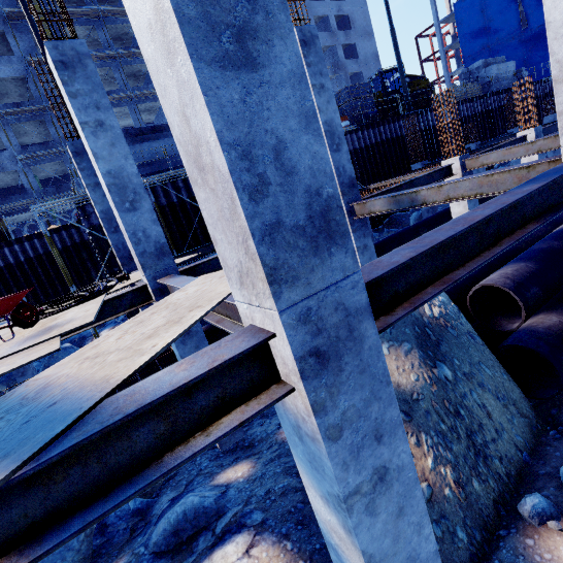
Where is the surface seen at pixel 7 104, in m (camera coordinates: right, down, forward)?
(-25.59, -16.54, 30.22)

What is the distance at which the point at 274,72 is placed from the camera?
5.36ft

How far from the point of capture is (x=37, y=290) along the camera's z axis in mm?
19330

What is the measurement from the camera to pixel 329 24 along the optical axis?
47987mm

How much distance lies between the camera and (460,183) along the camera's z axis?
6.02m

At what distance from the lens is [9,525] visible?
142 cm

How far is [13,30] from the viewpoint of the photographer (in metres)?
30.1

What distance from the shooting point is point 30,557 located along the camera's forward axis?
4.46 ft

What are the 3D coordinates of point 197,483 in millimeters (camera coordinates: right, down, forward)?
(-1815, 4329, 7113)

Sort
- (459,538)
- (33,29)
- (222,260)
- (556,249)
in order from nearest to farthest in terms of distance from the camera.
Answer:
(222,260) < (459,538) < (556,249) < (33,29)

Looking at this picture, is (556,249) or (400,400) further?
(556,249)

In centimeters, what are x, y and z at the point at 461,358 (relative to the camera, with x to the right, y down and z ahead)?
(272, 116, 506)

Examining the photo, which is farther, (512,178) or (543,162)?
(512,178)

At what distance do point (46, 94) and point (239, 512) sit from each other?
1164cm

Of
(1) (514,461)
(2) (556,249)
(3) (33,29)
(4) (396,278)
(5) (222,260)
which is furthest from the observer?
(3) (33,29)

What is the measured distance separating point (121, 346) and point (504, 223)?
3647mm

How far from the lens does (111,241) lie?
10.2m

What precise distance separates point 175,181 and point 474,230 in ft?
48.1

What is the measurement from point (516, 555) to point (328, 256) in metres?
4.13

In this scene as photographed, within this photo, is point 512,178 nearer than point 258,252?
No

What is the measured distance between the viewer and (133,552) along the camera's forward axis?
5706mm

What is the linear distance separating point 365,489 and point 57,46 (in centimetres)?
724

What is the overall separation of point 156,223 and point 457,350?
5.54 metres
